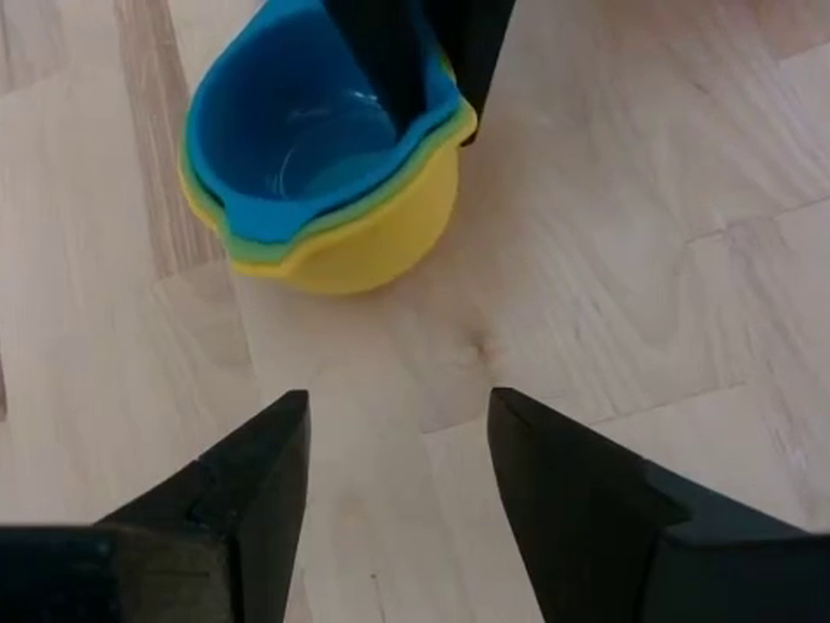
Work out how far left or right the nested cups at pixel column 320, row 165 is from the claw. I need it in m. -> 0.02 metres left
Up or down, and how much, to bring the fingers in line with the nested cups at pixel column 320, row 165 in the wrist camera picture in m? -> 0.04 metres up
